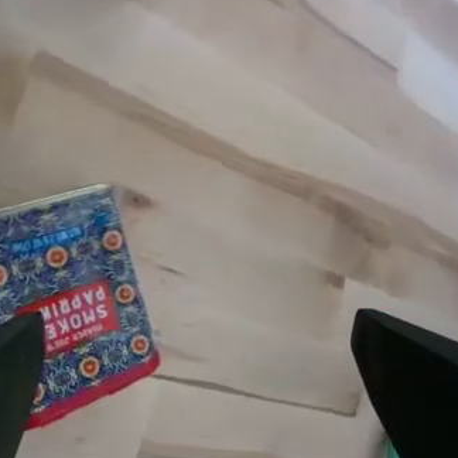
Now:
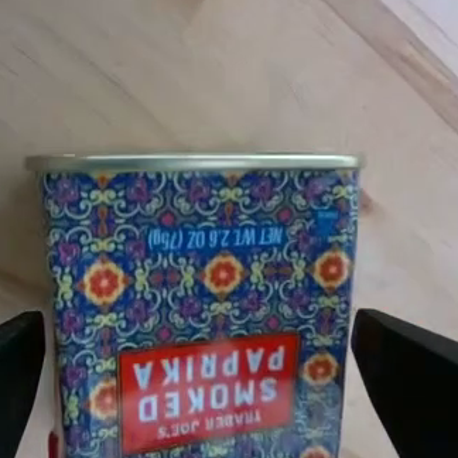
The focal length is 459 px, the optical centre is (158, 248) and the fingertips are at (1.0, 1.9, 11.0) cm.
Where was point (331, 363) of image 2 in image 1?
[129, 289]
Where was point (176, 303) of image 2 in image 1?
[37, 277]
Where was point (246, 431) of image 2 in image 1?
[96, 336]
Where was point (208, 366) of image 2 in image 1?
[64, 306]
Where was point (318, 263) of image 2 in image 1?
[104, 239]
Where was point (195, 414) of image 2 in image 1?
[65, 333]
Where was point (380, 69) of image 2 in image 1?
[131, 125]
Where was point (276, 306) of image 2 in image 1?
[90, 266]
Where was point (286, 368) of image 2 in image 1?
[107, 297]
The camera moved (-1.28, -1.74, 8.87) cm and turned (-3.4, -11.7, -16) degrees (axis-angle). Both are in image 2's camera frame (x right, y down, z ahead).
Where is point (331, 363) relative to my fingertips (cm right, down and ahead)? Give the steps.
In image 1: (129, 289)
Lens distortion: small
With the camera's turn undone = (129, 289) rotated by (3.4, 11.7, 16) degrees = (215, 266)
Shift in x = 215 − 331 = -116 px
Pixels from centre = 215 − 158 = 57 px
Depth = (focal length × move right − pixels from centre × move ahead) ÷ shift = (459 × (-1.28) − 57 × 8.87) ÷ (-116) = (-587.52 − 505.59) ÷ (-116) = -1093.11 ÷ (-116) = 9.4 cm
Right of the camera = (x − centre x) × depth ÷ focal length = (331 − 158) × 9.4 ÷ 459 = 3.5 cm
Down from the camera = (y − centre y) × depth ÷ focal length = (363 − 248) × 9.4 ÷ 459 = 2.4 cm
Offset = (right, down, depth) − fingertips = (3.5, 2.4, 9.4) − (1.0, 1.9, 11.0) = (2.5, 0.5, -1.6) cm
If I closed now, would that point be between the fingertips? maybe
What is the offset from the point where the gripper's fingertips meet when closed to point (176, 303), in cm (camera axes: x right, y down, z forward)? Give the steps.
In image 1: (37, 277)
Lens distortion: small
With the camera's turn undone = (37, 277) rotated by (3.4, 11.7, 16) degrees = (133, 229)
Shift in y = 229 − 303 = -74 px
Pixels from centre = 229 − 248 = -19 px
Depth = (focal length × move down − pixels from centre × move ahead) ÷ shift = (459 × (-1.74) − (-19) × 8.87) ÷ (-74) = (-798.66 − (-168.53)) ÷ (-74) = -630.13 ÷ (-74) = 8.5 cm
Right of the camera = (x − centre x) × depth ÷ focal length = (176 − 158) × 8.5 ÷ 459 = 0.3 cm
Down from the camera = (y − centre y) × depth ÷ focal length = (303 − 248) × 8.5 ÷ 459 = 1.0 cm
Offset = (right, down, depth) − fingertips = (0.3, 1.0, 8.5) − (1.0, 1.9, 11.0) = (-0.7, -0.9, -2.5) cm
If I closed now, would that point be between the fingertips? maybe
